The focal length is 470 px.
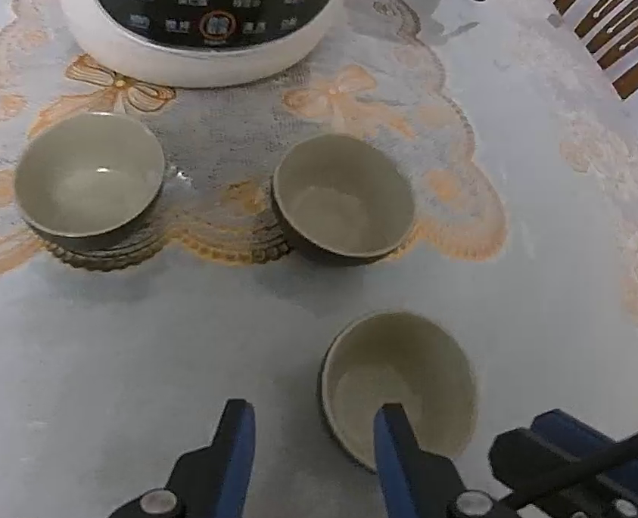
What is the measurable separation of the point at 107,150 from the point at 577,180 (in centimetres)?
29.9

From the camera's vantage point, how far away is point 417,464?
8.8 centimetres

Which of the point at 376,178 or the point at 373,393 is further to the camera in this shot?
the point at 376,178

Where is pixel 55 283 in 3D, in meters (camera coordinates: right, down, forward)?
(-0.104, 0.008, 0.162)

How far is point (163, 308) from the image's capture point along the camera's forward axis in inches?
6.75

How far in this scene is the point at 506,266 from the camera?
0.233 metres

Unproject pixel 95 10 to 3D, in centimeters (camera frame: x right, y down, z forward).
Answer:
(-9.7, -11.2, 16.6)

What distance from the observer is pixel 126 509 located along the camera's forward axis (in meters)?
0.070

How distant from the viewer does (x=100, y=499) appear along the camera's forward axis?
0.434 ft

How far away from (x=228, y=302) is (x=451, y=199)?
0.134 m

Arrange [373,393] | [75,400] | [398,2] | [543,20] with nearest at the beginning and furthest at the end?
[75,400] < [373,393] < [398,2] < [543,20]

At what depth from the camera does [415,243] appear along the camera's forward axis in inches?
8.70

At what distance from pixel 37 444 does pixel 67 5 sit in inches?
7.84

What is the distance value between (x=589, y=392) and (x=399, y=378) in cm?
12.4

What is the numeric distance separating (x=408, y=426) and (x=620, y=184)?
1.073ft

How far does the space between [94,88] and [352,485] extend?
0.737 feet

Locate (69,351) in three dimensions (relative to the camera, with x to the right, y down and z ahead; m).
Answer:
(-0.093, 0.033, 0.153)

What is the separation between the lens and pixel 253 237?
197mm

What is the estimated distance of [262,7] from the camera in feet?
0.573

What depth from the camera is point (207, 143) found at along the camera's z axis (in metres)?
0.213

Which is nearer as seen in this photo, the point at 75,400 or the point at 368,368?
the point at 75,400

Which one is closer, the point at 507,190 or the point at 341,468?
the point at 341,468

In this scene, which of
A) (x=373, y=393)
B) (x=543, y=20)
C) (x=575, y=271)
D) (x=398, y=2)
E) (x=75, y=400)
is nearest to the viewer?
(x=75, y=400)
